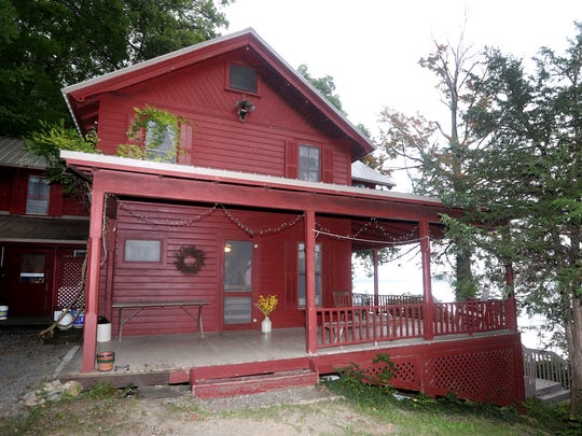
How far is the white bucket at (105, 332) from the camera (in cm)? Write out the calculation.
Opposite edges: (104, 323), (104, 342)
Physical size ≈ 37.4 cm
Size in pixels = 342 - 323 = 19 px
Focal length ≈ 370 px
Distance from the camera = focal length · physical size / size in pixels = 370 · 37.4 / 19 = 728.3 cm
